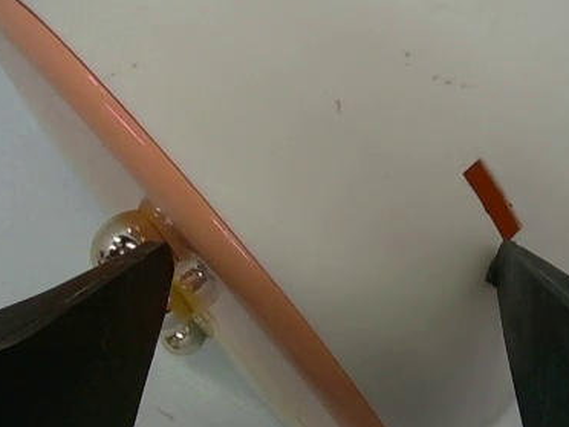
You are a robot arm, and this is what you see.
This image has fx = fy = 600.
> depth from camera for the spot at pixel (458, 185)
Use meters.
0.142 m
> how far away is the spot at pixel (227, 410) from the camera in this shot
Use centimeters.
35.4 cm
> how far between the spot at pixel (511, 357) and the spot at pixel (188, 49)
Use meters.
0.101 m
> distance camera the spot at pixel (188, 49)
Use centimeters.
13.5 cm
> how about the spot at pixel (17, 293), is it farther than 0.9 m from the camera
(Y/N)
N
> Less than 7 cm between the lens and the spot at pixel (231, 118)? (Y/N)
N
